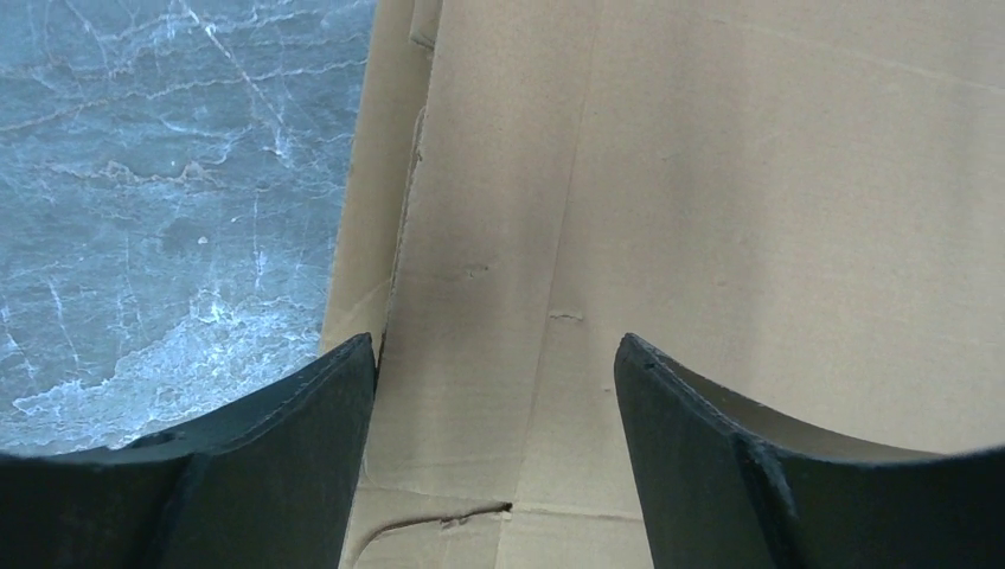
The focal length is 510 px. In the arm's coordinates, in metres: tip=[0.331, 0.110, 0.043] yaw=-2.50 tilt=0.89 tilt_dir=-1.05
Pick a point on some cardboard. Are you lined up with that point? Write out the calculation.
Cardboard: pixel (706, 178)
Going straight down, the gripper lands at: (487, 338)
Offset right in the image ≈ 0.080 m
Offset up in the image ≈ 0.056 m
Image right, in the arm's axes = (cos(yaw), sin(yaw)) = (cos(-2.50), sin(-2.50)) = (-0.801, -0.598)
Image up, in the arm's axes = (-sin(yaw), cos(yaw)) = (0.598, -0.801)
Move = offset right × image right + offset up × image up = 0.080 × (-0.801, -0.598) + 0.056 × (0.598, -0.801) = (-0.031, -0.093) m
Goal = tip + move = (0.331, 0.110) + (-0.031, -0.093) = (0.300, 0.017) m
Distance to move = √((-0.031)² + (-0.093)²) = 0.098 m
Lined up (within 0.02 m)? 0.098 ≥ 0.02, so no
